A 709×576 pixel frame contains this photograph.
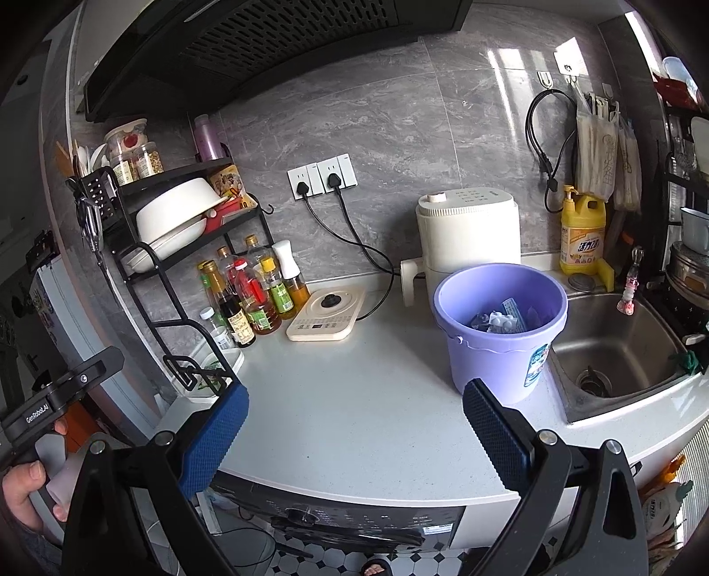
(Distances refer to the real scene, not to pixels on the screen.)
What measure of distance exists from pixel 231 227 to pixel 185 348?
343 mm

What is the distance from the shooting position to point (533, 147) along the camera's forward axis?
1.561 feet

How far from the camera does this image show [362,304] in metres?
0.717

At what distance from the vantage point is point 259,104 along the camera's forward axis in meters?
0.564

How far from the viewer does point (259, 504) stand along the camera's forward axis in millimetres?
444

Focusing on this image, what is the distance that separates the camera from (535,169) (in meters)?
0.517

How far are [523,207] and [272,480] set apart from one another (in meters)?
0.815

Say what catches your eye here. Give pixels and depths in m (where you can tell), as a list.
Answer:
- yellow detergent bottle (582, 231): 0.491 m
- steel sink (621, 350)
- white counter (355, 399): 0.467 m
- purple bucket (501, 328)

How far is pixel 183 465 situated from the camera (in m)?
0.058

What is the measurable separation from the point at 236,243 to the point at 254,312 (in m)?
0.268

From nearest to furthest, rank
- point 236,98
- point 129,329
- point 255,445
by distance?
point 255,445 < point 129,329 < point 236,98

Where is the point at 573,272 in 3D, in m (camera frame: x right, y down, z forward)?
(0.588, -0.084, 0.555)

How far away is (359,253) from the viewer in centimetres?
76.0

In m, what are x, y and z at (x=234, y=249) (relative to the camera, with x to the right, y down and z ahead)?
(-0.394, -0.179, 0.822)

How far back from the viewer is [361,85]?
0.506 m

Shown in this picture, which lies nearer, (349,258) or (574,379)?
(574,379)

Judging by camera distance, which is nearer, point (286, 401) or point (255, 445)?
point (255, 445)

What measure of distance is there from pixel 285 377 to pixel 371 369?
0.188 m
